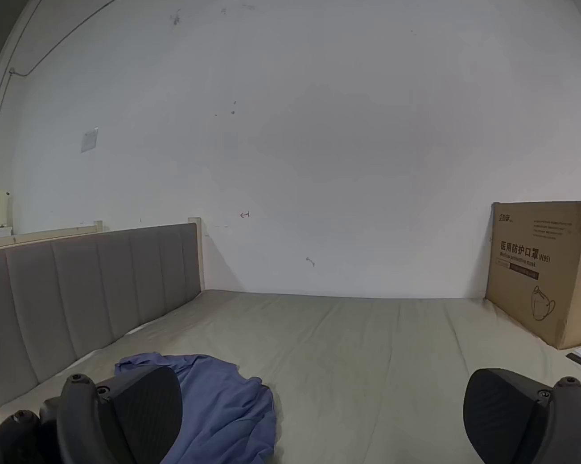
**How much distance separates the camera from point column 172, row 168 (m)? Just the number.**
1.34

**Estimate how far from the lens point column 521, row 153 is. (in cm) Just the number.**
92

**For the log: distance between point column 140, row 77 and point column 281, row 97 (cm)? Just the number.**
110

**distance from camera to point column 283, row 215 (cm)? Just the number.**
122

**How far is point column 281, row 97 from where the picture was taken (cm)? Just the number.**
118

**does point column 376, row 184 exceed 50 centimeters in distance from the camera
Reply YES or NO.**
YES.

